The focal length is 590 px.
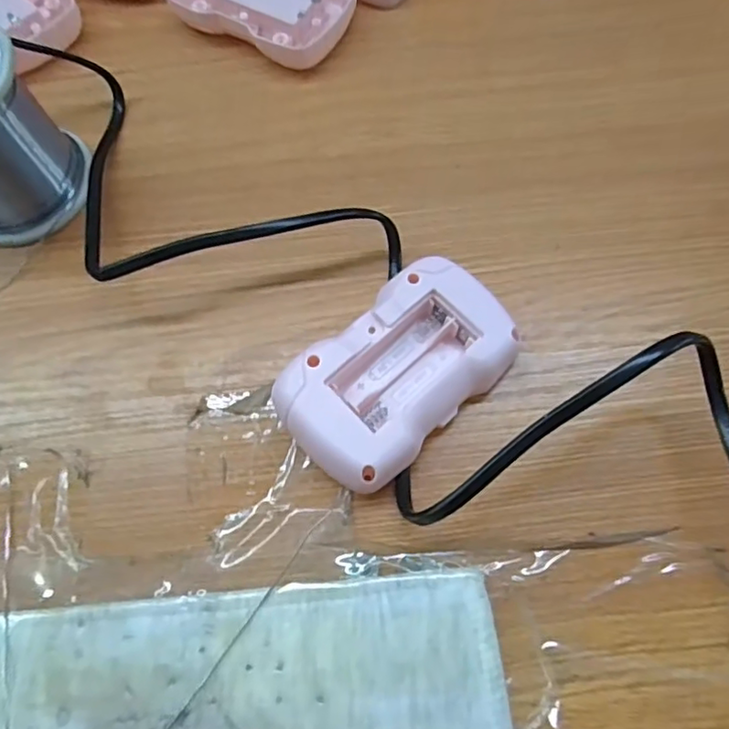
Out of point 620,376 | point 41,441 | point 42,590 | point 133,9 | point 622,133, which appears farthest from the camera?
point 133,9

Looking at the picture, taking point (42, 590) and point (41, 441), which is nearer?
point (42, 590)

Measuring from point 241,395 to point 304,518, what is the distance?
5.2 cm

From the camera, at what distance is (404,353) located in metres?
0.219

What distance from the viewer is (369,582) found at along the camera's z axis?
0.637ft

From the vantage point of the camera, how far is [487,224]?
0.245 m

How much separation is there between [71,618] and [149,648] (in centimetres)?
2.8

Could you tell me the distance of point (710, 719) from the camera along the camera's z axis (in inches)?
6.98

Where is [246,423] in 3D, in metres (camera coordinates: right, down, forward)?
(-0.043, 0.021, 0.221)

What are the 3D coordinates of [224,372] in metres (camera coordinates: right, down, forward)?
(-0.053, 0.003, 0.229)

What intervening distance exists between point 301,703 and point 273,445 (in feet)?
0.268

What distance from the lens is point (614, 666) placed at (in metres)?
0.184

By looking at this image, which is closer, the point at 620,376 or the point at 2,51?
the point at 620,376

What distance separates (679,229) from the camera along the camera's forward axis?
23.6 cm

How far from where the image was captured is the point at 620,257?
235mm

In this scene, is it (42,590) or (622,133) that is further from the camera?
(622,133)

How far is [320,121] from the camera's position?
27.1 cm

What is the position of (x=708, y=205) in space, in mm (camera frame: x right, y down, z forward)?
(143, -66, 239)

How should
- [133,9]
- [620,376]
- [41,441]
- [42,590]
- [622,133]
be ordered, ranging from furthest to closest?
1. [133,9]
2. [622,133]
3. [41,441]
4. [42,590]
5. [620,376]

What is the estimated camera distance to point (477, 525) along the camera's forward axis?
7.96 inches

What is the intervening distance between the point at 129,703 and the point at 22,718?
0.104ft

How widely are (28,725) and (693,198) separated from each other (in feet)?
0.992

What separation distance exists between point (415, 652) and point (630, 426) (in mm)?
108
